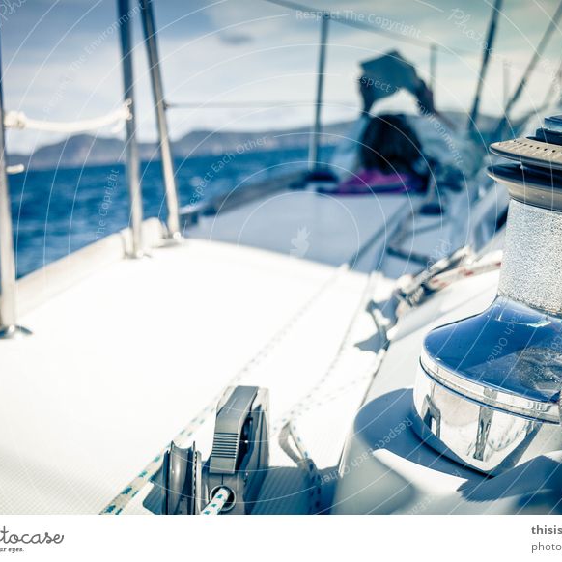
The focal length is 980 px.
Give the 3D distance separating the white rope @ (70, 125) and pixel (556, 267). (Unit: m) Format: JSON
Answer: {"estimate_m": 1.36}
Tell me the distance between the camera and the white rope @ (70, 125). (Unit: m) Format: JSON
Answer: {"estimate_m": 2.70}
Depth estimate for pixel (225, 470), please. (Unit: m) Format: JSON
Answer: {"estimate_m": 2.44}
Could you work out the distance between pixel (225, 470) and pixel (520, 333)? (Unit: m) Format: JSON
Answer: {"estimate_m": 0.81}
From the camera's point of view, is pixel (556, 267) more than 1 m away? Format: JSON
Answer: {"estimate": true}
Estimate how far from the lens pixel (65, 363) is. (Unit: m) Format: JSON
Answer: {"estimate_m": 2.63}
